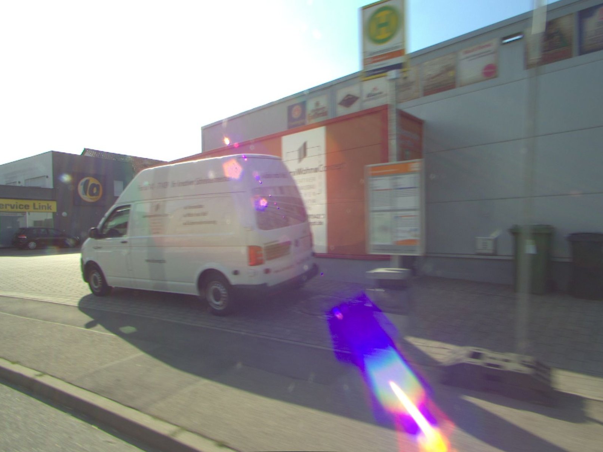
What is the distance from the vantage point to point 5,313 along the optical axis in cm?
597

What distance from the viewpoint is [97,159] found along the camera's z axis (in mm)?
30500

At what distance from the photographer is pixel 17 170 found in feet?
103

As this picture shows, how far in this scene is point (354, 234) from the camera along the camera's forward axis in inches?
286

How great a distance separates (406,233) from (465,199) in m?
4.46

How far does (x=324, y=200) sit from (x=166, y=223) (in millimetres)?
3219

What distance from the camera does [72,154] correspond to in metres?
28.9

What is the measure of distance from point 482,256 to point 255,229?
4378 millimetres

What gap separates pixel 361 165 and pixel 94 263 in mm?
5687

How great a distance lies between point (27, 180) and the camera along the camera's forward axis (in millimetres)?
30479

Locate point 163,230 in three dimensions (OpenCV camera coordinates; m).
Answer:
(-2.37, 0.08, 6.29)

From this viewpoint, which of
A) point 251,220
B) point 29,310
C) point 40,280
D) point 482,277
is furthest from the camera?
point 40,280

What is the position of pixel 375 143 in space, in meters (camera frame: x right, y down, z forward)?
(1.38, -1.48, 6.97)

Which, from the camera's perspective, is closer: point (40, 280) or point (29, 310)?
point (29, 310)

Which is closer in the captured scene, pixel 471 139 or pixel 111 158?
pixel 471 139

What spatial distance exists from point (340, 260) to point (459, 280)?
7.56ft

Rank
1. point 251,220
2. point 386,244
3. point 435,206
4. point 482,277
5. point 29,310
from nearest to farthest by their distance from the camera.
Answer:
1. point 386,244
2. point 251,220
3. point 29,310
4. point 482,277
5. point 435,206

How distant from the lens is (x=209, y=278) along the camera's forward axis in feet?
18.6

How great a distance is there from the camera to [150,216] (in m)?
6.47

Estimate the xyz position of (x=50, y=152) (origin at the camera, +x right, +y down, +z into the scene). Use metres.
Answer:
(-19.17, -5.39, 27.97)

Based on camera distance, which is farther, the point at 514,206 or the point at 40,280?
the point at 40,280

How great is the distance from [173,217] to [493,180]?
580 centimetres

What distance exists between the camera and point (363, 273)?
7012 mm
